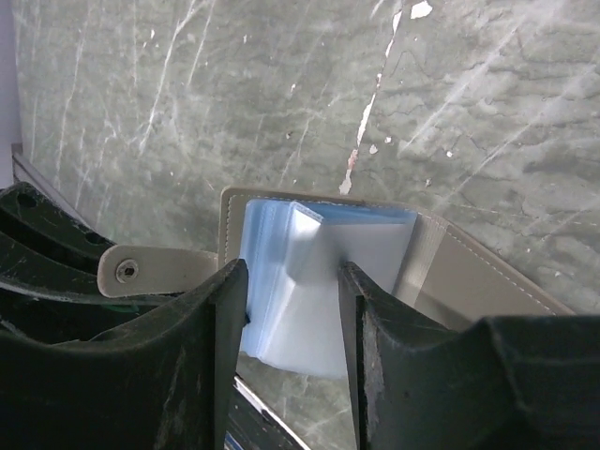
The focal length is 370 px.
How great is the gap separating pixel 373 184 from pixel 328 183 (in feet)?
0.09

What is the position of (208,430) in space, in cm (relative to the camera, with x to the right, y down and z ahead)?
(-2.7, 5.6, 9.9)

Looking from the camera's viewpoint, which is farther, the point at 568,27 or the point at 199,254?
the point at 199,254

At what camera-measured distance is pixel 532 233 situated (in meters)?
0.14

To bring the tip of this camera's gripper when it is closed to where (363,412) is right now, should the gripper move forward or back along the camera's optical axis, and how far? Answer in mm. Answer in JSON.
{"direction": "back", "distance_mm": 47}

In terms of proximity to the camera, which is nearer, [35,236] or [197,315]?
[197,315]

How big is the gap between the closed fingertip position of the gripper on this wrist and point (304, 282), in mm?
8

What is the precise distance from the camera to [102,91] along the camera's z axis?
33.3 centimetres

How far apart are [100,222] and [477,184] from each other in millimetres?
373

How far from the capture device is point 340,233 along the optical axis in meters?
0.14

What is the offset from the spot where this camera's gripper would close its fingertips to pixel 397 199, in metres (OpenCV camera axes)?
(0.045, -0.028, 0.023)

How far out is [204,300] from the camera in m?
0.10

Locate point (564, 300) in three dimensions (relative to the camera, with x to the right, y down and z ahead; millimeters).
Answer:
(97, 29, 137)

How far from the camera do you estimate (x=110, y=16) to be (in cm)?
30.2

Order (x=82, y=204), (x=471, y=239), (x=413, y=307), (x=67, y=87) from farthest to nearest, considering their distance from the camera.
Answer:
(x=82, y=204) > (x=67, y=87) > (x=413, y=307) > (x=471, y=239)

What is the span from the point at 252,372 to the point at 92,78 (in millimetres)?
301

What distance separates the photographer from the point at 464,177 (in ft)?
0.50

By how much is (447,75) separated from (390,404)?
12.9 centimetres

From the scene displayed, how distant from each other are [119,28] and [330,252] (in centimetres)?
27.8

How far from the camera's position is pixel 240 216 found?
6.15 inches

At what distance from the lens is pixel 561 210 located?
5.22 inches

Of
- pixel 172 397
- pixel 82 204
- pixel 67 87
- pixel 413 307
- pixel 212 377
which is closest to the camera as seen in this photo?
pixel 172 397

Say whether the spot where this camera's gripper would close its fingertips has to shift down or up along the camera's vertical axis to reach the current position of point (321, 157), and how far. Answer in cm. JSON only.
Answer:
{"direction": "up", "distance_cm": 5.1}

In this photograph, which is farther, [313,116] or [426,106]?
[313,116]

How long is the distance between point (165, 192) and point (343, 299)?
0.675ft

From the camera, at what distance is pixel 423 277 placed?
0.17 meters

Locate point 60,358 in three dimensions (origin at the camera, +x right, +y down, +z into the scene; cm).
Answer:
(-2.9, 1.6, 4.2)
